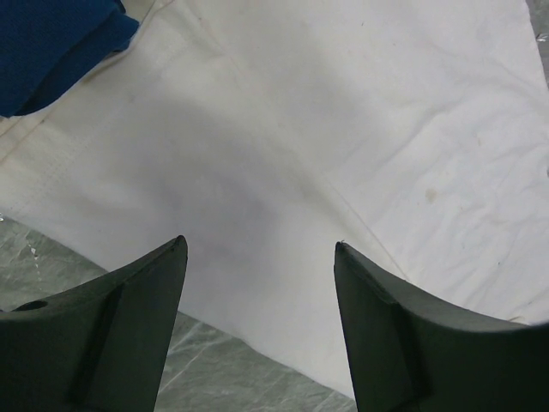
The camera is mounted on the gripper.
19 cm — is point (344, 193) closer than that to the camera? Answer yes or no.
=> no
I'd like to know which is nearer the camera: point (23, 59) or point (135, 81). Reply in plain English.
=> In the comparison between point (23, 59) and point (135, 81), the closer to the camera is point (23, 59).
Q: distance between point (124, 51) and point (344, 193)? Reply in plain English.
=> A string stretched from point (124, 51) to point (344, 193) would measure 17 cm.
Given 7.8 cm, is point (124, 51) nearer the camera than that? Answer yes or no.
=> no
